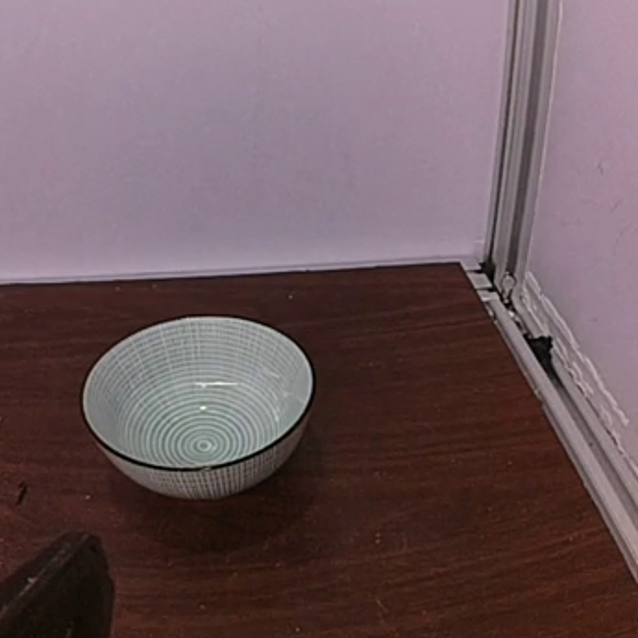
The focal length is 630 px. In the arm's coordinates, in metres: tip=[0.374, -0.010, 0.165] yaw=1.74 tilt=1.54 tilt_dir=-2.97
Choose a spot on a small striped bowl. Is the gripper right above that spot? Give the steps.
Small striped bowl: pixel (195, 404)
Spot straight below the gripper: below the image
Gap right in the image: about -0.088 m
Gap up in the image: about 0.182 m
Image right, in the arm's axes = (cos(yaw), sin(yaw)) = (cos(1.74), sin(1.74)) = (-0.168, 0.986)
Image up, in the arm's axes = (-sin(yaw), cos(yaw)) = (-0.986, -0.168)
Move = gap right * image right + gap up * image up = -0.088 * (-0.168, 0.986) + 0.182 * (-0.986, -0.168) = (-0.165, -0.117) m
Target = tip + move = (0.374, -0.010) + (-0.165, -0.117) = (0.209, -0.127) m
Distance to move = sqrt((-0.165)^2 + (-0.117)^2) = 0.202 m
Lined up (within 0.02 m)? 0.202 >= 0.02, so no
